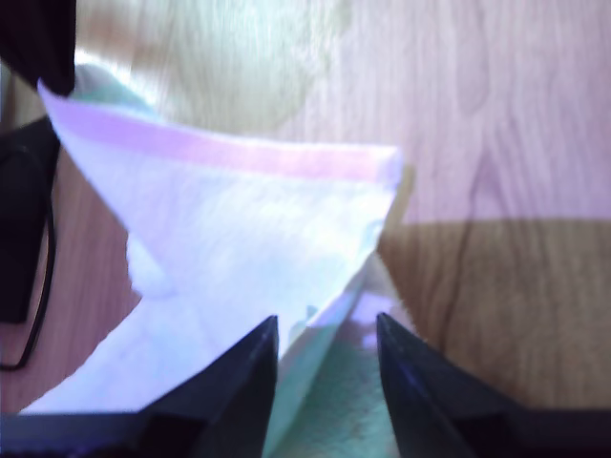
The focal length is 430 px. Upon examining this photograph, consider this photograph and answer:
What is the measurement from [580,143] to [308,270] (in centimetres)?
10.2

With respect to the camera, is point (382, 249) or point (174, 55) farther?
point (174, 55)

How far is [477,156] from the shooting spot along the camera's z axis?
152 millimetres

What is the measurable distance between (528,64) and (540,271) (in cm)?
7.1

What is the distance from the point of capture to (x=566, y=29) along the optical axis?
0.143m

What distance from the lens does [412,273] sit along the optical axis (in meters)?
0.157

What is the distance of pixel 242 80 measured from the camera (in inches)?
9.38

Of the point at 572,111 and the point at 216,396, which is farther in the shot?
the point at 572,111

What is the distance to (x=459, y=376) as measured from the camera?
9.1 cm

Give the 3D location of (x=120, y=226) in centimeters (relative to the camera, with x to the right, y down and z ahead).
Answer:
(-12.4, -0.5, 28.1)

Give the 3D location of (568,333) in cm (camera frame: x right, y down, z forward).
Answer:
(7.4, 2.9, 12.6)

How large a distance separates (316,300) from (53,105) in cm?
12.9

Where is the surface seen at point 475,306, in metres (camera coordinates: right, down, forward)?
(0.054, 0.024, 0.142)

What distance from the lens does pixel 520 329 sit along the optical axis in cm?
13.3

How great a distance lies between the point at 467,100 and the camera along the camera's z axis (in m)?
0.158

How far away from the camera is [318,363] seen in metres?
0.162

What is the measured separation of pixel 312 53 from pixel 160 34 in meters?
0.149

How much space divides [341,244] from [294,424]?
70 millimetres

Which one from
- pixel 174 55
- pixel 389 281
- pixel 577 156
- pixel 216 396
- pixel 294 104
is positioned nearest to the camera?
pixel 216 396

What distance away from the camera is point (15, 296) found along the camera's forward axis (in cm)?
34.2

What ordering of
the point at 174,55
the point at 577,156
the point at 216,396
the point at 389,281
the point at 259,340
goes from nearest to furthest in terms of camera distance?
the point at 216,396 → the point at 259,340 → the point at 577,156 → the point at 389,281 → the point at 174,55

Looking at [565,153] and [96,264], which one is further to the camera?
[96,264]

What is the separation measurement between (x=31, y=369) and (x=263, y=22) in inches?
11.37
